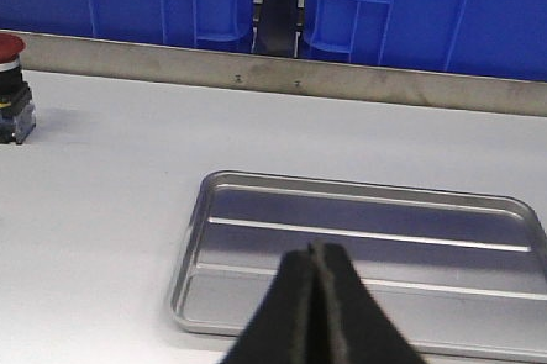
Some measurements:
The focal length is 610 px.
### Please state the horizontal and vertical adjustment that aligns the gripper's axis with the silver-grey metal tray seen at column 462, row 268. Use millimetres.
96 mm to the right, 149 mm down.

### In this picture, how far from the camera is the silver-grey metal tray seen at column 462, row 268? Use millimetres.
388 mm.

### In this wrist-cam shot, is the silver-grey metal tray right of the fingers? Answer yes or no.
Yes.

